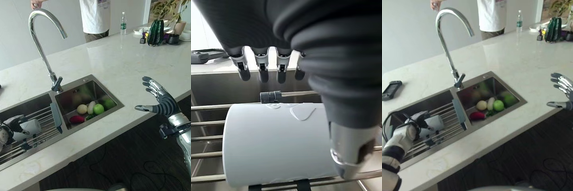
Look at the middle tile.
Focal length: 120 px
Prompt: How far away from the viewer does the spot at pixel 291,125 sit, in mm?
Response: It's roughly 96 mm from the lens.

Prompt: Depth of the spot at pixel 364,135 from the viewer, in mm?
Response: 64 mm or so.

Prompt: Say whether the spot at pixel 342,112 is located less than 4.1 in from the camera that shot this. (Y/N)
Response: Y

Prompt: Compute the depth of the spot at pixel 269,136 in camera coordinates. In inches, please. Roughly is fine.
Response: About 4 in.

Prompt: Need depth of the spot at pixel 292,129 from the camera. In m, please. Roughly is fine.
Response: Roughly 0.09 m from the viewpoint.

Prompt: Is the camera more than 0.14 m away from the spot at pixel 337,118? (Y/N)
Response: N

